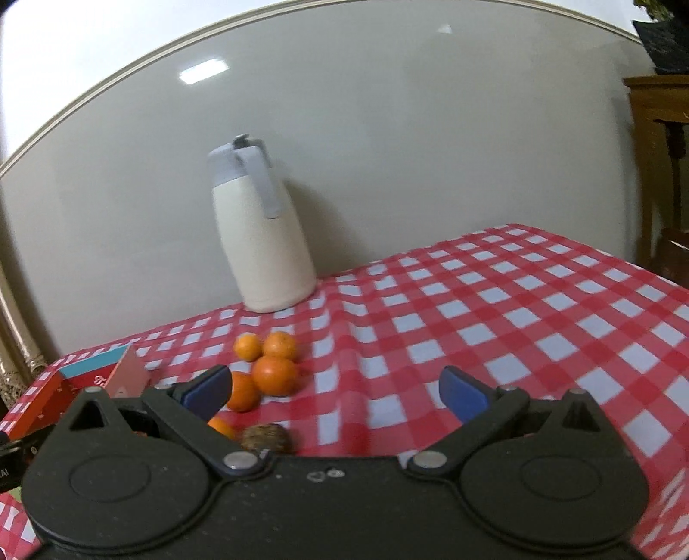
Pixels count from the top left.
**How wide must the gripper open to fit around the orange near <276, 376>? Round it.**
4 cm

